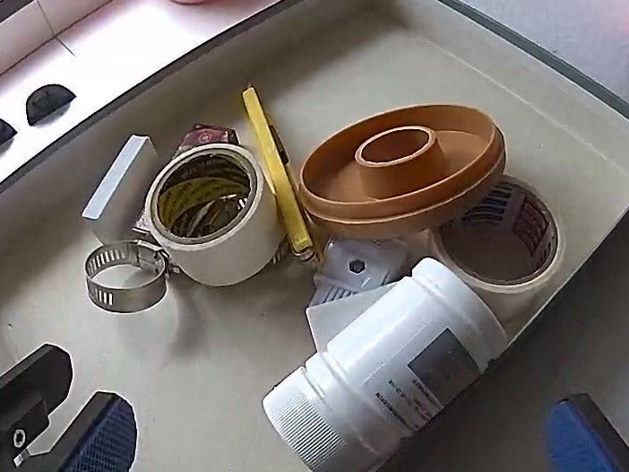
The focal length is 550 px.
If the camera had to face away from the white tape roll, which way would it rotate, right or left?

Right

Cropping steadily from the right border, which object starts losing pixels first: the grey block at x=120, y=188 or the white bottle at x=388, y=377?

The white bottle

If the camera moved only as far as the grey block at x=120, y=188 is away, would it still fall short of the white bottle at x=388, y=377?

No

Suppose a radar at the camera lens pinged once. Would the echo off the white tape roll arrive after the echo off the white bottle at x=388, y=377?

Yes

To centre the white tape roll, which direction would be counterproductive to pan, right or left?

Right

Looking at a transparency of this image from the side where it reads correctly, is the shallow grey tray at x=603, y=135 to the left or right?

Right

